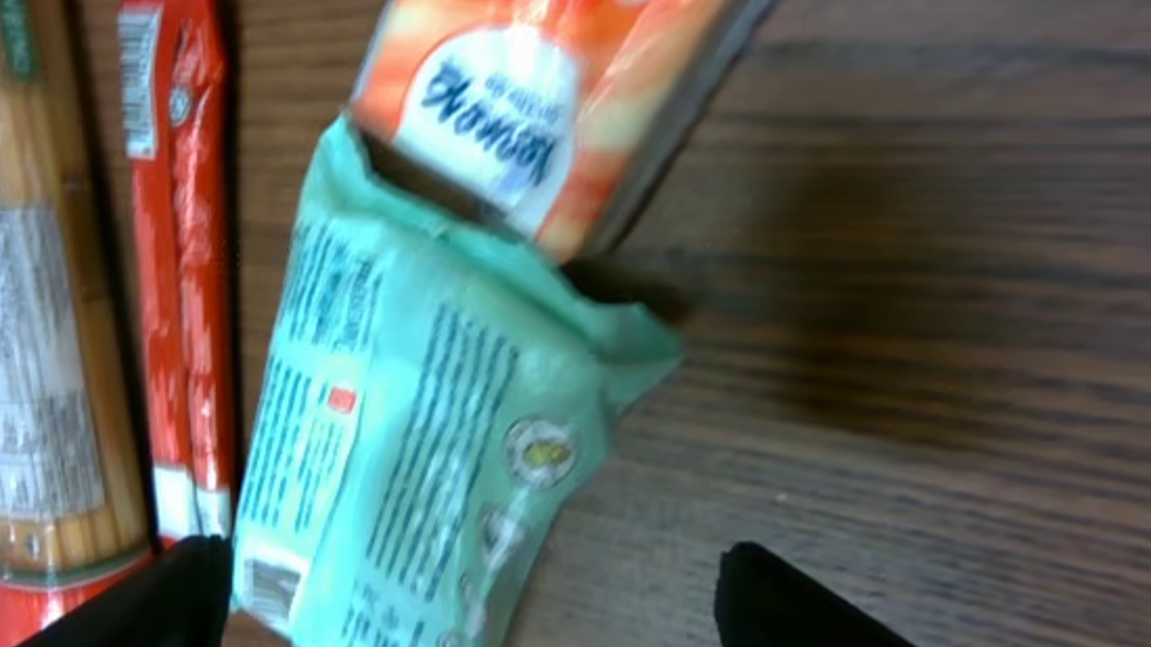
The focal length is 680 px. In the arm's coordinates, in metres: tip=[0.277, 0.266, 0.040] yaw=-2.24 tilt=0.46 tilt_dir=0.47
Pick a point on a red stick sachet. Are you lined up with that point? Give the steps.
Red stick sachet: at (183, 246)
Spot straight below the gripper: (536, 497)
Error right in the image ≈ -0.095 m
Error up in the image ≈ 0.036 m
Image right, in the arm's axes = (cos(yaw), sin(yaw)) = (cos(-2.24), sin(-2.24)) = (-0.620, -0.784)
Image up, in the arm's axes = (-sin(yaw), cos(yaw)) = (0.784, -0.620)
Move = error right * image right + error up * image up = -0.095 * (-0.620, -0.784) + 0.036 * (0.784, -0.620) = (0.087, 0.052) m
Goal = tip + move = (0.277, 0.266) + (0.087, 0.052) = (0.364, 0.318) m
Length of the move = sqrt(0.087^2 + 0.052^2) = 0.101 m
Lined up (within 0.02 m)? 0.101 >= 0.02, so no
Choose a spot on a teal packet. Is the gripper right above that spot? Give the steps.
Teal packet: at (411, 455)
Spot straight below the gripper: (536, 497)
Error right in the image ≈ -0.025 m
Error up in the image ≈ 0.003 m
Image right, in the arm's axes = (cos(yaw), sin(yaw)) = (cos(-2.24), sin(-2.24)) = (-0.620, -0.784)
Image up, in the arm's axes = (-sin(yaw), cos(yaw)) = (0.784, -0.620)
Move = error right * image right + error up * image up = -0.025 * (-0.620, -0.784) + 0.003 * (0.784, -0.620) = (0.018, 0.018) m
Goal = tip + move = (0.277, 0.266) + (0.018, 0.018) = (0.295, 0.284) m
Length of the move = sqrt(0.018^2 + 0.018^2) = 0.025 m
Lined up (within 0.02 m)? 0.025 >= 0.02, so no
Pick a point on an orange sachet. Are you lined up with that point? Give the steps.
Orange sachet: at (545, 68)
Spot straight below the gripper: (536, 497)
Error right in the image ≈ 0.000 m
Error up in the image ≈ 0.069 m
Image right, in the arm's axes = (cos(yaw), sin(yaw)) = (cos(-2.24), sin(-2.24)) = (-0.620, -0.784)
Image up, in the arm's axes = (-sin(yaw), cos(yaw)) = (0.784, -0.620)
Move = error right * image right + error up * image up = 0.000 * (-0.620, -0.784) + 0.069 * (0.784, -0.620) = (0.054, -0.043) m
Goal = tip + move = (0.277, 0.266) + (0.054, -0.043) = (0.331, 0.223) m
Length of the move = sqrt(0.054^2 + (-0.043)^2) = 0.069 m
Lined up (within 0.02 m)? 0.069 >= 0.02, so no
